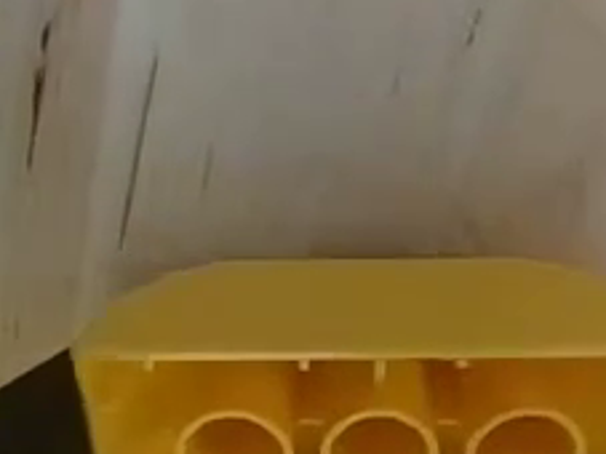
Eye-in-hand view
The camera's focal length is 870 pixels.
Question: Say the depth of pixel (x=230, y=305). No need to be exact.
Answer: Approx. 9 centimeters

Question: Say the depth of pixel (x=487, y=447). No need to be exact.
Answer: Approx. 9 centimeters

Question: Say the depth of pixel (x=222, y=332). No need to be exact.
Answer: Approx. 9 centimeters

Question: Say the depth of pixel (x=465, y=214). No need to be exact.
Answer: Approx. 11 centimeters

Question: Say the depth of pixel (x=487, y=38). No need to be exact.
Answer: Approx. 10 centimeters

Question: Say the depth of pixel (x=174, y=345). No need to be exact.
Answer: Approx. 9 centimeters

